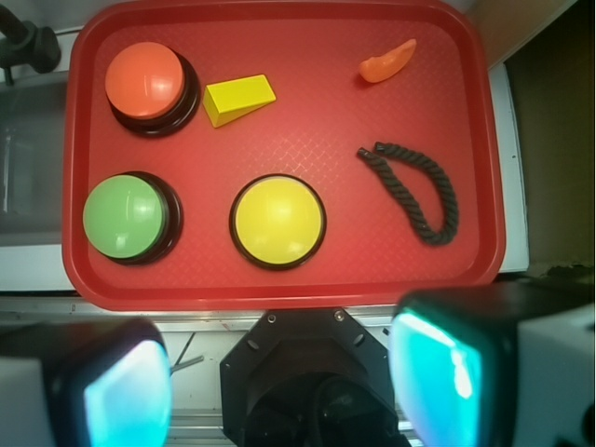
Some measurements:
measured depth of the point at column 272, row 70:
30.3 cm.
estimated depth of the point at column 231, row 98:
28.3 cm.
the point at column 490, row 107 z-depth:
28.9 cm.
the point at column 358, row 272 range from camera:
29.3 cm.
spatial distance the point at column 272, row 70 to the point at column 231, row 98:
5.6 cm.
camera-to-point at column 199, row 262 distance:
29.1 cm.
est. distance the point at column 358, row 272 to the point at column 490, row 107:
20.9 cm.
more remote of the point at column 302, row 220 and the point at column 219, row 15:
The point at column 219, row 15.
